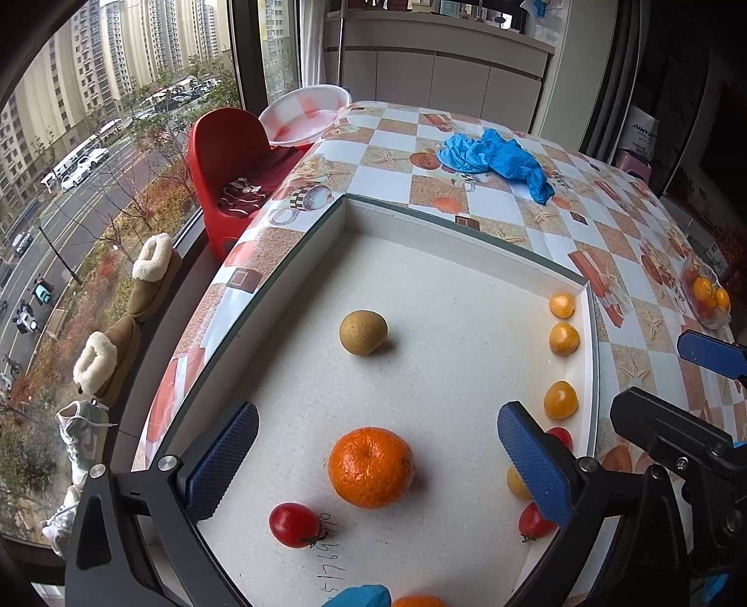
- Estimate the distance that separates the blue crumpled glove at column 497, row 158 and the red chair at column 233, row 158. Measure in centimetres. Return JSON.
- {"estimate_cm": 73.4}
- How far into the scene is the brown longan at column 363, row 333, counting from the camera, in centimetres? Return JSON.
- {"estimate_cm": 15.8}
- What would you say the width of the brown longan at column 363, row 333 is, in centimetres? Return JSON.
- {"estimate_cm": 2.8}
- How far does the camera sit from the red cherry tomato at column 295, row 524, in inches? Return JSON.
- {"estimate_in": 3.9}
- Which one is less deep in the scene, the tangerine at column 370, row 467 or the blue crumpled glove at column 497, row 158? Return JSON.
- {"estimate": "tangerine"}
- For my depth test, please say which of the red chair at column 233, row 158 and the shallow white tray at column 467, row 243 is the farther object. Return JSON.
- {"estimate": "red chair"}
